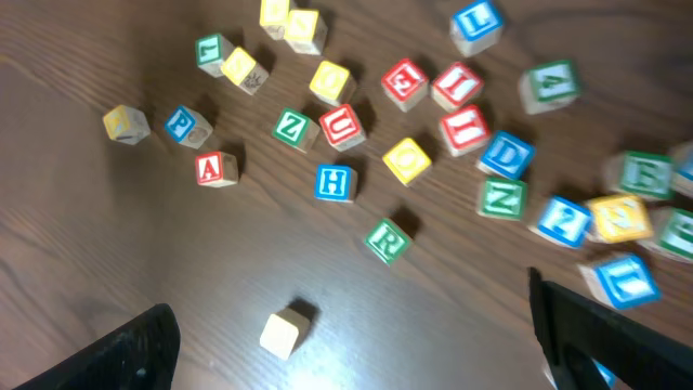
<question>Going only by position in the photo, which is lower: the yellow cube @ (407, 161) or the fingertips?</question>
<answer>The fingertips</answer>
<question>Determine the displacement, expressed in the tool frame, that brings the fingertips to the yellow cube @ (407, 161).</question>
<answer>Right by 5.4 cm; down by 2.9 cm; forward by 21.1 cm</answer>
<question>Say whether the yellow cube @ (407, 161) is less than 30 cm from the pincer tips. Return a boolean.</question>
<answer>True</answer>
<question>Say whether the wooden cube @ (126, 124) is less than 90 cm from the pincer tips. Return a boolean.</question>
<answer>True</answer>
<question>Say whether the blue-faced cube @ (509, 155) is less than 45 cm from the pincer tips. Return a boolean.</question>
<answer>True</answer>
